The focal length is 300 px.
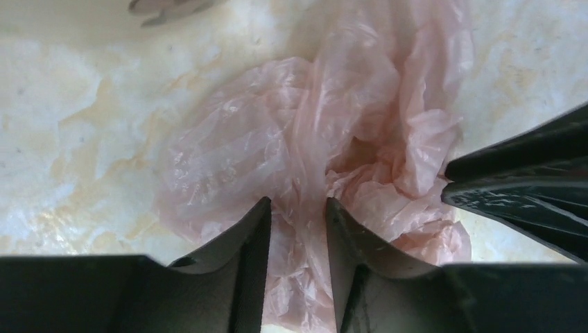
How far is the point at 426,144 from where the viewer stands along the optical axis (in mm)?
144

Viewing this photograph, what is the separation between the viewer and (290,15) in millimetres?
157

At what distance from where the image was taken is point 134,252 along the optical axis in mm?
148

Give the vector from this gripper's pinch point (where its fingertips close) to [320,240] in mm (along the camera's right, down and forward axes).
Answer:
(12, 22, 17)

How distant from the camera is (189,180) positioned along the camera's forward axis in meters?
0.150

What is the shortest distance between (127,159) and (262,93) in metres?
0.073

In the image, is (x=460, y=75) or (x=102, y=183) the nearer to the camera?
(x=102, y=183)

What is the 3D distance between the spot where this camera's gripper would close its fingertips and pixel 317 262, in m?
0.039

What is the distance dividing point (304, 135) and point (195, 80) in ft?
0.198

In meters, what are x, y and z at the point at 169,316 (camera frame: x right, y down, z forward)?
(-0.017, 0.020, 0.039)

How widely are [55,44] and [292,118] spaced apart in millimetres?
108

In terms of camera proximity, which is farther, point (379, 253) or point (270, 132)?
point (270, 132)

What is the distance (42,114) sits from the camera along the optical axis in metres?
0.127

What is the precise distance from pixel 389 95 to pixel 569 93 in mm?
193

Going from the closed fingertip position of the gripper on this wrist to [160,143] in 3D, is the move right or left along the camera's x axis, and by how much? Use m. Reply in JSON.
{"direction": "left", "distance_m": 0.067}

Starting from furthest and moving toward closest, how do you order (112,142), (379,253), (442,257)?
(442,257) → (112,142) → (379,253)

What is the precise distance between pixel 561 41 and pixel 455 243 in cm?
20.0

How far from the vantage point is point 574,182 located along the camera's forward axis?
11.4 centimetres

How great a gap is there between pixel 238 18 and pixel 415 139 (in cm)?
10.6

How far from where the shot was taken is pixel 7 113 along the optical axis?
0.403ft

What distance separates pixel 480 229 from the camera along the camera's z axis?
234 mm

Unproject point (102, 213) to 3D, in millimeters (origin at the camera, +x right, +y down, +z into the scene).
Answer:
(-93, 22, 140)

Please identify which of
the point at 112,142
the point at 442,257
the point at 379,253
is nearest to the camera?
the point at 379,253

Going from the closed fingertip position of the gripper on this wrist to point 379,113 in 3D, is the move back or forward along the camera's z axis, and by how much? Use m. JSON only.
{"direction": "forward", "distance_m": 0.019}

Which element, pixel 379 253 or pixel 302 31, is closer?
pixel 379 253

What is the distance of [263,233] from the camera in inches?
3.95

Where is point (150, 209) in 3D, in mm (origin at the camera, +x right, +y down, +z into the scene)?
(-73, 21, 148)
